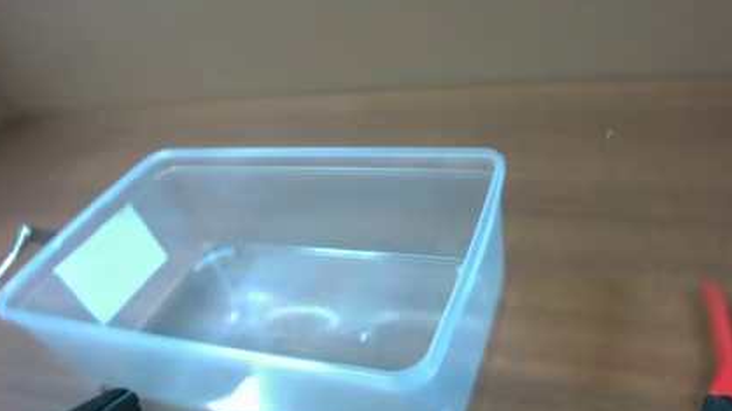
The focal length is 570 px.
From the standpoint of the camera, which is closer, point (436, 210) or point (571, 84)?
point (436, 210)

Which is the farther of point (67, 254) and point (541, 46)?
point (541, 46)

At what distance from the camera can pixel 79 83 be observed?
0.93 meters

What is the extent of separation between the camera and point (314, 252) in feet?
1.62

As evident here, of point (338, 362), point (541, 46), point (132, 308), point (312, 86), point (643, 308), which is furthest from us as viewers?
point (312, 86)

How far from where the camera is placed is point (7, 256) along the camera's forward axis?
0.64 meters

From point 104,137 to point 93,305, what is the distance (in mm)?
447

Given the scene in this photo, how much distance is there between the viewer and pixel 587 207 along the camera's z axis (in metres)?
0.45

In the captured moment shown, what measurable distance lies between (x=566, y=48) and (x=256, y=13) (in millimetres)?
375

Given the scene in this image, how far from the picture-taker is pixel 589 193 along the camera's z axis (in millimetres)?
458

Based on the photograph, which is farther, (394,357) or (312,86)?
(312,86)

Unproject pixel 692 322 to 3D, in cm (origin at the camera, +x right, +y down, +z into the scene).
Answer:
(20.5, 7.4, 33.7)

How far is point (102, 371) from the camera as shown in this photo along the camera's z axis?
40.1cm

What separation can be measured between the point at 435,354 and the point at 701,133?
0.37m

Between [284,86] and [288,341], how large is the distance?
43.7 cm

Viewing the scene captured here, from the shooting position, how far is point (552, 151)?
0.52 m

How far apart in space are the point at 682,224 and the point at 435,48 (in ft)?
1.15

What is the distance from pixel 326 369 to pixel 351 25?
19.57 inches

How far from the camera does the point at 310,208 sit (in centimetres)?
46.6

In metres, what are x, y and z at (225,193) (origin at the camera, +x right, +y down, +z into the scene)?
(-0.118, -0.010, 0.496)

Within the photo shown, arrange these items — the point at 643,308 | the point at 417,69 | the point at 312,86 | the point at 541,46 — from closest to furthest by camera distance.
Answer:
the point at 643,308
the point at 541,46
the point at 417,69
the point at 312,86

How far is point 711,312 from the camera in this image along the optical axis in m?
0.33

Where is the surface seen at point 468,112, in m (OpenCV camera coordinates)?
(0.113, -0.102, 0.617)
